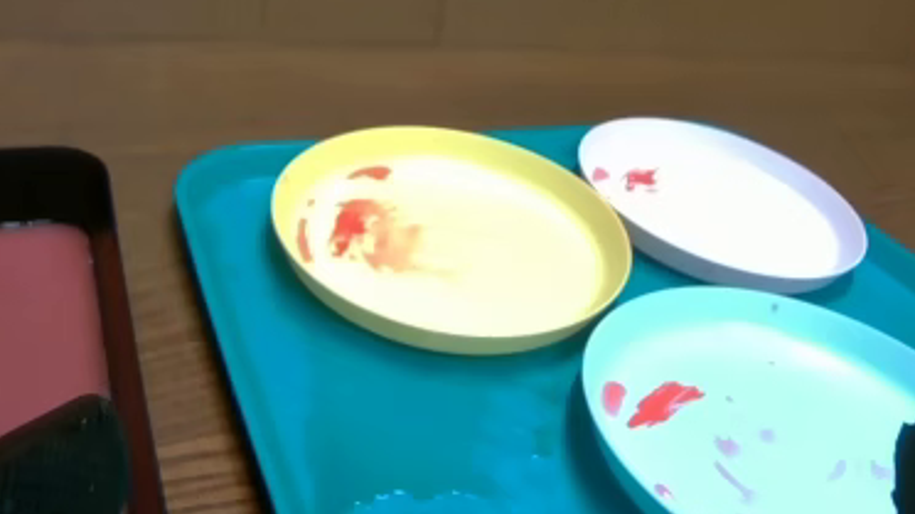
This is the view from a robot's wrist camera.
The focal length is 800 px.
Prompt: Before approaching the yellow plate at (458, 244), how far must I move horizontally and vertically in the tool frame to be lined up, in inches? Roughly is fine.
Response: Aligning the claw with the yellow plate at (458, 244) in the gripper's own frame takes 1 inch to the left and 6 inches down.

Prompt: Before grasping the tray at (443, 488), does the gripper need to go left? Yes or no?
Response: Yes

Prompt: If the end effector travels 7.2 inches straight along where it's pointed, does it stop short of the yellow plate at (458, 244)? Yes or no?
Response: Yes

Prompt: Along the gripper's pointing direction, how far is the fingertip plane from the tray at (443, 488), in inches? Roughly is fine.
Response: Measured along the approach axis, the fingertips are short of the tray at (443, 488) by 5 inches.

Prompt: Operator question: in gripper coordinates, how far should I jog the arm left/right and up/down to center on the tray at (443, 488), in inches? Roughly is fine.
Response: The in-plane displacement from the gripper axis to the tray at (443, 488) amounts to 1 inch left and 6 inches down.

